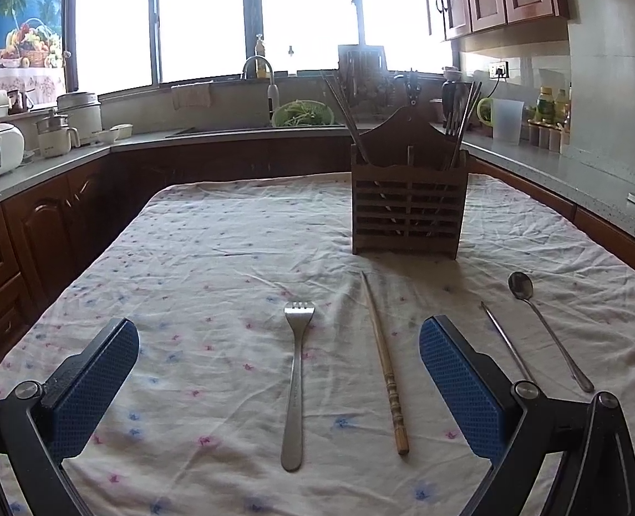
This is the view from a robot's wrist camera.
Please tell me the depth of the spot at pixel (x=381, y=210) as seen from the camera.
1.4 feet

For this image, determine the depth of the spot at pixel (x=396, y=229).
1.4 feet

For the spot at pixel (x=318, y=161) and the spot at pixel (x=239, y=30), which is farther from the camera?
the spot at pixel (x=239, y=30)

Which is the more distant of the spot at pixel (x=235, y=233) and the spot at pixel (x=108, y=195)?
the spot at pixel (x=108, y=195)

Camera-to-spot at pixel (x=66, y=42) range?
5.0 feet

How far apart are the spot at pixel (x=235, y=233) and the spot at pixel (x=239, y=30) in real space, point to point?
6.1 feet

